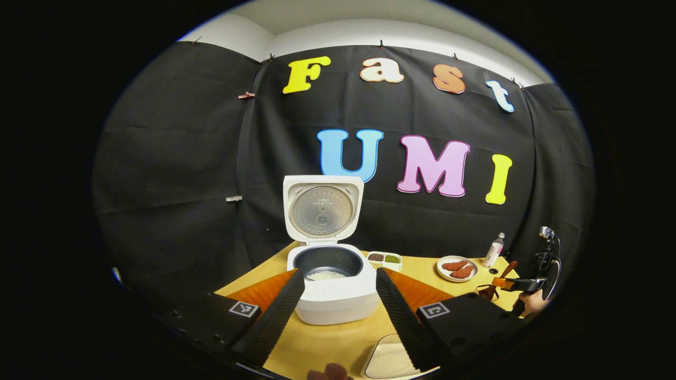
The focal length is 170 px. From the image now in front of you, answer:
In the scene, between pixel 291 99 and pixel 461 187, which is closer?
pixel 461 187

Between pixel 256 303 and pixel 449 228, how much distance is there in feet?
2.874

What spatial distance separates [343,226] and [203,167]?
2.629 feet

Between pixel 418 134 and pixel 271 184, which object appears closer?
pixel 418 134

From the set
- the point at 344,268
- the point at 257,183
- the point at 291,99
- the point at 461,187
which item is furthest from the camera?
the point at 257,183

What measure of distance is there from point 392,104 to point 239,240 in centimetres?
125.7

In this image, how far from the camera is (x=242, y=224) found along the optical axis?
949 millimetres

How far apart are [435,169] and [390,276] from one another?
720 millimetres

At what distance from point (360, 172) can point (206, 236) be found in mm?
934

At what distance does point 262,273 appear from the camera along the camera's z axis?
534 mm

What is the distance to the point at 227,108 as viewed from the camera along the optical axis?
0.721m

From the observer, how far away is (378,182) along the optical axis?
0.762 metres

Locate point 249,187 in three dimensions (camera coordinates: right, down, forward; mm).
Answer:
(-541, -50, 915)

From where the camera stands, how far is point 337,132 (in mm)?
768

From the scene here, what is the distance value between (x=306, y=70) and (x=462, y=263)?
1.429 m

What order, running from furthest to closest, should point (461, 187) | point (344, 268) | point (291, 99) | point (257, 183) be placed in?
point (257, 183), point (291, 99), point (461, 187), point (344, 268)

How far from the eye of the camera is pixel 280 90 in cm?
79.3

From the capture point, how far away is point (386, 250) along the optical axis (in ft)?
2.646

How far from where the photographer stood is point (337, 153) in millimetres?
788

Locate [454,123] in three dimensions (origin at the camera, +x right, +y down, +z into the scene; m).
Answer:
(0.552, -0.387, 0.602)

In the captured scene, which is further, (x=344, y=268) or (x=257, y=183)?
(x=257, y=183)

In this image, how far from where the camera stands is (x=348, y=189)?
19.50 inches

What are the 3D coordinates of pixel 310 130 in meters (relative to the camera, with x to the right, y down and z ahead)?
(-0.147, -0.378, 0.800)
